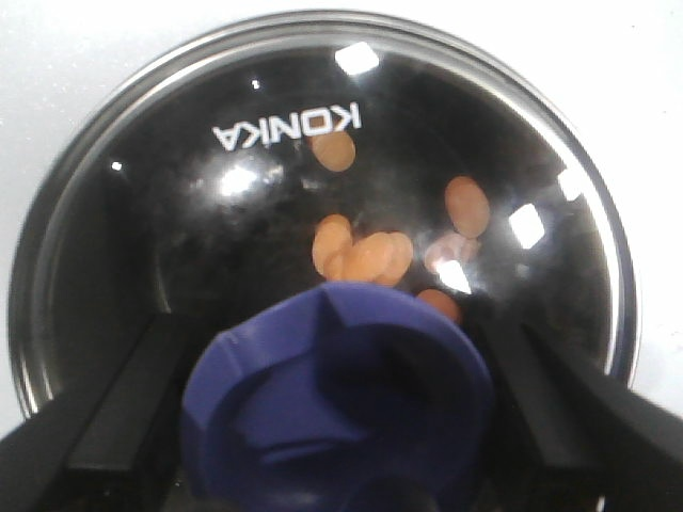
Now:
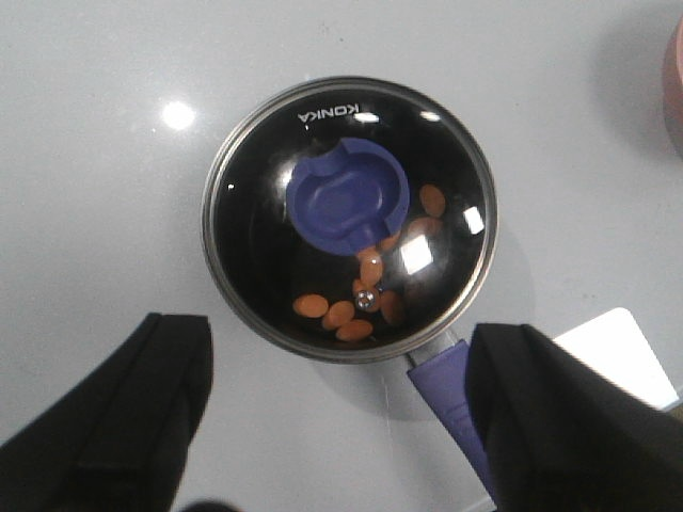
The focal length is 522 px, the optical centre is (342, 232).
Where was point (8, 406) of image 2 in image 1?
out of view
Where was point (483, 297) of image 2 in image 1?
hidden
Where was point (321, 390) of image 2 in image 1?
hidden
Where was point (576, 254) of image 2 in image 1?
out of view
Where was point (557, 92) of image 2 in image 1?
out of view
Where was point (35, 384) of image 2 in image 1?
out of view
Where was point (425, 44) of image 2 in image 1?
out of view
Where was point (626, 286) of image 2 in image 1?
out of view
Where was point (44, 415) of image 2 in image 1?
on the gripper
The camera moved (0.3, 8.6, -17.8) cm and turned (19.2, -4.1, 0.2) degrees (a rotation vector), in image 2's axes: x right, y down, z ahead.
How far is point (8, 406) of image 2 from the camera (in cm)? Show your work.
Same point in image 1: out of view, so can't triangulate
Depth ≈ 38.2 cm
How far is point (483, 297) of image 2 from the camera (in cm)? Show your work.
Same point in image 1: hidden, so can't triangulate
Depth ≈ 38.2 cm
